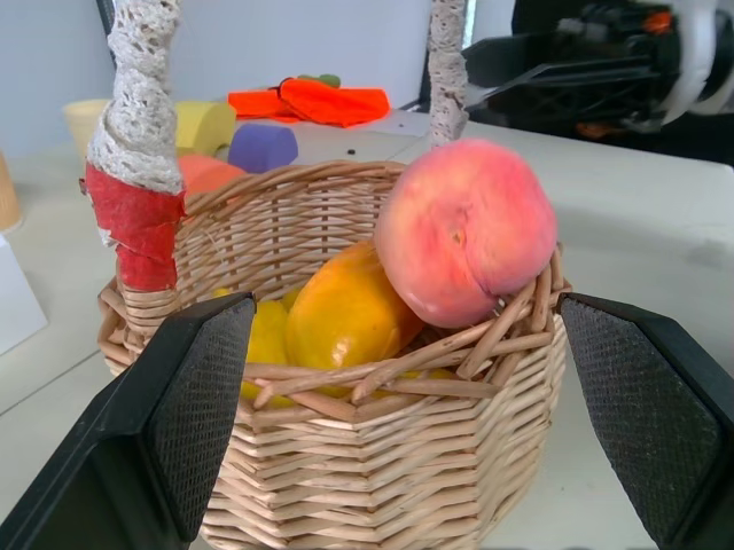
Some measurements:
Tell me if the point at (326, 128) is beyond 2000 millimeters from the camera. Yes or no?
No.
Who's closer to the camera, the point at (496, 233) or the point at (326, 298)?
The point at (496, 233).
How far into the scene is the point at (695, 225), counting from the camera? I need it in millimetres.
450 millimeters.
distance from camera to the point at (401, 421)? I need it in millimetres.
139 millimeters.
